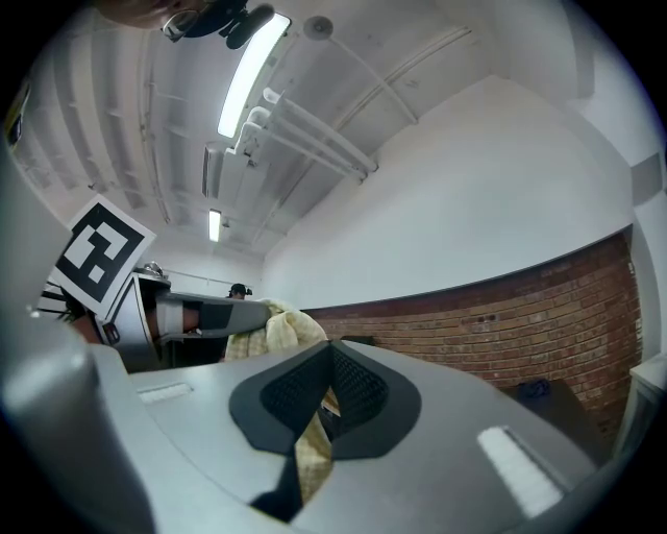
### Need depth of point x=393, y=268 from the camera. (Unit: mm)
1224

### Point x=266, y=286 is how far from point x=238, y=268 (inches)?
42

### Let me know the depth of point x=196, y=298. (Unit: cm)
10

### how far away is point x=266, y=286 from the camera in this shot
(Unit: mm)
3940

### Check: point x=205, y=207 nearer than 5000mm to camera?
Yep.

